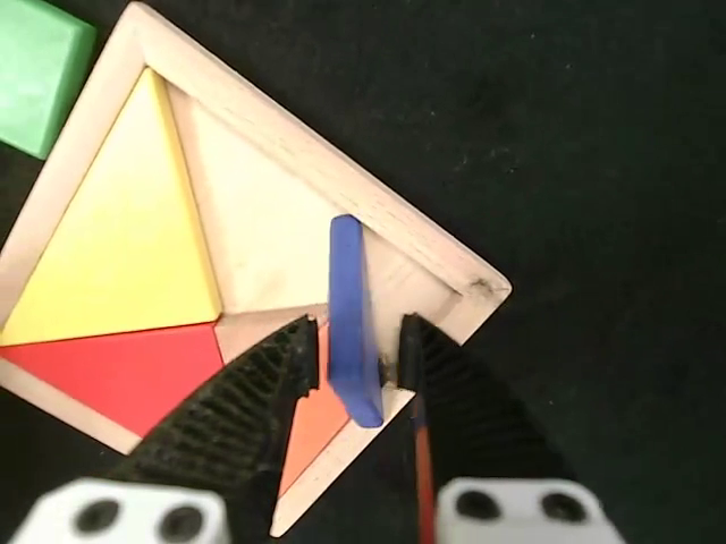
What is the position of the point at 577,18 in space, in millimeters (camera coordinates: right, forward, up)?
(55, 129, 61)

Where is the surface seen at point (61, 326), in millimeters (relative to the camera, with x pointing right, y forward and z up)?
(-90, 158, -19)

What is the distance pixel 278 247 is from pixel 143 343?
0.05 meters

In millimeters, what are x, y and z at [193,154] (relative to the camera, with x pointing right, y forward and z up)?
(-44, 140, 30)

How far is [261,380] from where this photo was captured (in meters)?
0.11

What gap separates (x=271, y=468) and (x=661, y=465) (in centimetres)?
15.6

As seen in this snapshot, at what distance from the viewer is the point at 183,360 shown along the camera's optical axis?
0.16 metres

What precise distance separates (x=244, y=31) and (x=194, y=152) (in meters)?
0.03

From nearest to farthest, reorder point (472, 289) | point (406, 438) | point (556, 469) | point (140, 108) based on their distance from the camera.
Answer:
1. point (556, 469)
2. point (140, 108)
3. point (472, 289)
4. point (406, 438)

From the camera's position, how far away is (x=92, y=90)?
0.427 feet

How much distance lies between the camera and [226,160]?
140mm

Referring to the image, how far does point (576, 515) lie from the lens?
75 mm

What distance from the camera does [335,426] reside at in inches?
6.46

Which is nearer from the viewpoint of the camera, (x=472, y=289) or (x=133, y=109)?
(x=133, y=109)

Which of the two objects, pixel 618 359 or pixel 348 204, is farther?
pixel 618 359

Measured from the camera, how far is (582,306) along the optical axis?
0.16 meters

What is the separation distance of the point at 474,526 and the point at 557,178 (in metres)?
0.10

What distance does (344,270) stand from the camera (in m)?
0.14

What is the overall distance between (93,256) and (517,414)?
12.2 cm

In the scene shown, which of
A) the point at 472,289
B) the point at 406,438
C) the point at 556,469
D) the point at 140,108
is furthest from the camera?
the point at 406,438

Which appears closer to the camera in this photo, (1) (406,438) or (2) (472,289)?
(2) (472,289)

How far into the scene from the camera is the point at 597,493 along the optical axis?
0.609ft
